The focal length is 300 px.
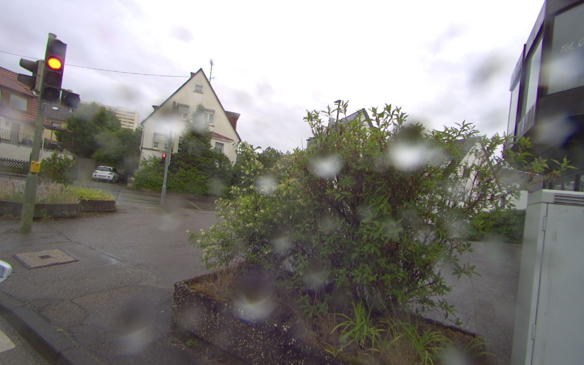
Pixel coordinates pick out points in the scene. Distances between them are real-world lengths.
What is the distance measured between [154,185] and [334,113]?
23887 mm

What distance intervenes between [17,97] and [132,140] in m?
10.4

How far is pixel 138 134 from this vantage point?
3040 centimetres

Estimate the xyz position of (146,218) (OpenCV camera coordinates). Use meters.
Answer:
(-4.18, 0.77, 8.54)

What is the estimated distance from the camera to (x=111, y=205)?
28.1ft

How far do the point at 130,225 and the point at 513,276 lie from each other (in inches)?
336

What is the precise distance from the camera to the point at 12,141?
1059 inches

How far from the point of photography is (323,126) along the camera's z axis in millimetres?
2580

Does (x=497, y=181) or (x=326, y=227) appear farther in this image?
(x=326, y=227)

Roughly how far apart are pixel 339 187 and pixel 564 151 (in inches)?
382

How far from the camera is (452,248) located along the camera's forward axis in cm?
211

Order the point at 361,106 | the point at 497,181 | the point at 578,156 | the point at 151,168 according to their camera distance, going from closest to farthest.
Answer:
1. the point at 497,181
2. the point at 361,106
3. the point at 578,156
4. the point at 151,168

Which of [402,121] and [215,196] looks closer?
[402,121]

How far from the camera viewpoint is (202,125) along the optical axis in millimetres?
25346

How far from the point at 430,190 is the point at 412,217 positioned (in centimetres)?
23

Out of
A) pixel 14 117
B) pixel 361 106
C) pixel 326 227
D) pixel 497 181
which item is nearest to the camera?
pixel 497 181

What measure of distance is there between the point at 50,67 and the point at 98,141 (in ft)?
120

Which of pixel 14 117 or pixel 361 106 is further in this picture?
pixel 14 117

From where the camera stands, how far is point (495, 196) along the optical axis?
2.12 m

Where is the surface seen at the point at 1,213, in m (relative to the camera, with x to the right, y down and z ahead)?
(-6.12, 0.46, 6.30)

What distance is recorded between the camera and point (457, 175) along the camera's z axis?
2549 millimetres

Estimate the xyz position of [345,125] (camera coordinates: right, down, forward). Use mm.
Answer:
(431, -517, 2477)

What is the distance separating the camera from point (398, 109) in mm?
2167
